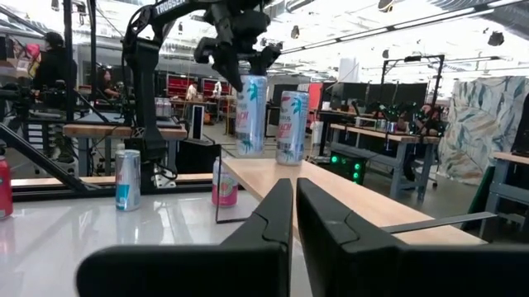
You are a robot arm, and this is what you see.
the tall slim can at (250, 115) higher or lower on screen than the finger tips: Higher.
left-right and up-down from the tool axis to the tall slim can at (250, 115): Left: 1.4 inches, down: 2.5 inches.
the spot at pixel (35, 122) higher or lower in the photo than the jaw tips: Higher.
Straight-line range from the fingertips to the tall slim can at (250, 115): 15.6 inches.
